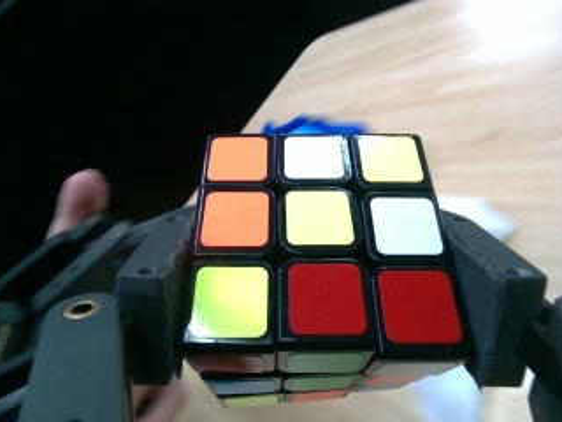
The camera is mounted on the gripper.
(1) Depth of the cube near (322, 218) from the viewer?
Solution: roughly 8.9 cm
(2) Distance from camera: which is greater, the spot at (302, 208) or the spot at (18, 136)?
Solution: the spot at (18, 136)
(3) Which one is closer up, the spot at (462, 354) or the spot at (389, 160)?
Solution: the spot at (462, 354)
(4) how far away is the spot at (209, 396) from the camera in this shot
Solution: roughly 28.3 cm
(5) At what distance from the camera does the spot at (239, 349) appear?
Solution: roughly 7.4 cm
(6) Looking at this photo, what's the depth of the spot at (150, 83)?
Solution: roughly 107.9 cm
